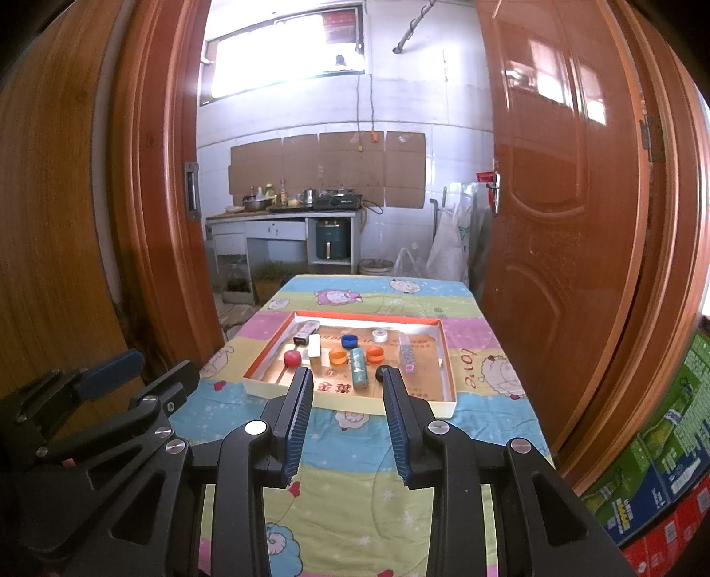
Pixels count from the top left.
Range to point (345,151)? 6.8 ft.
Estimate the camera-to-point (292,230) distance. 6.2 ft.
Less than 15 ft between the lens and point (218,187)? Yes.
